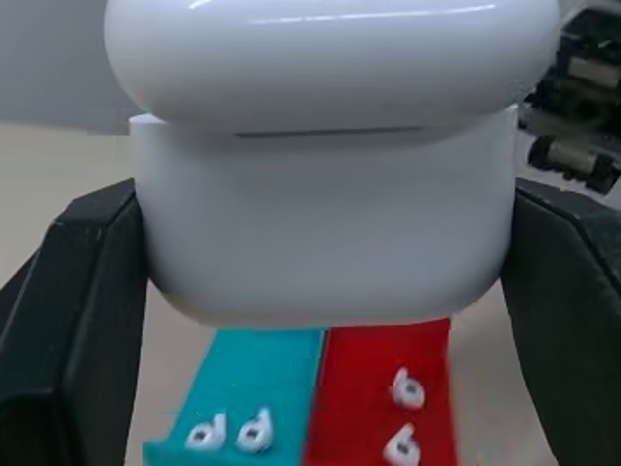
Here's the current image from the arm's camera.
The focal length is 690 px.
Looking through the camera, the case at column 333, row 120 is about 7.8 centimetres away.
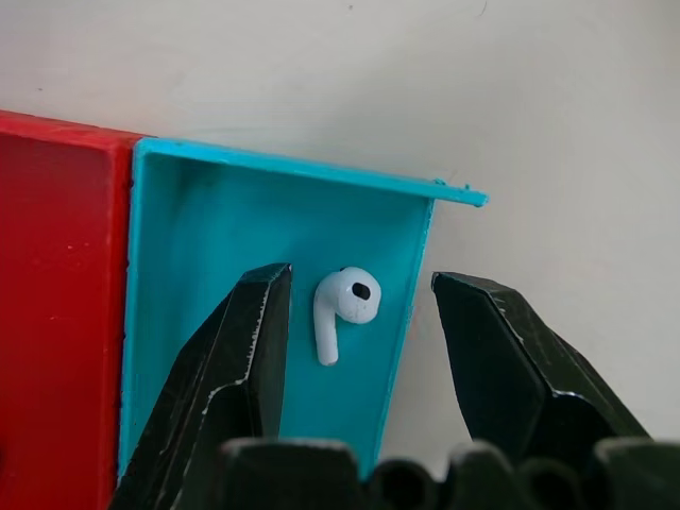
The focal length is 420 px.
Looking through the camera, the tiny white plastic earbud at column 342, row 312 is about 11.1 centimetres away.
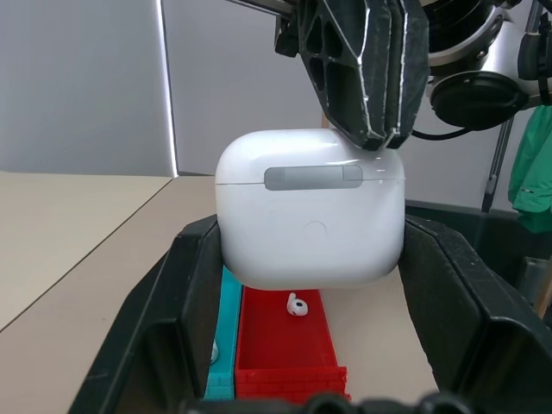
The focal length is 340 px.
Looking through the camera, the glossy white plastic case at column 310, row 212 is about 8.7 centimetres away.
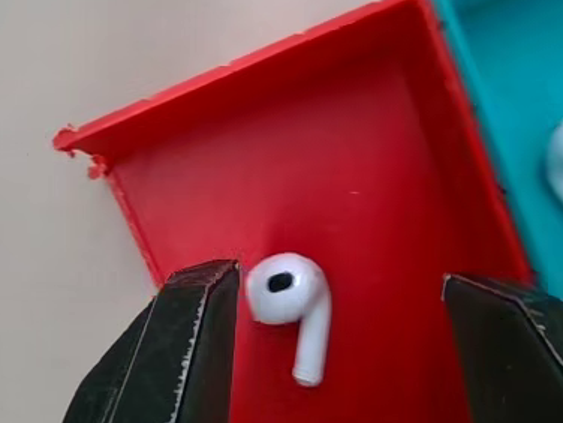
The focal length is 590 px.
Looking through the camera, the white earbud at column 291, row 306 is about 11.8 centimetres away.
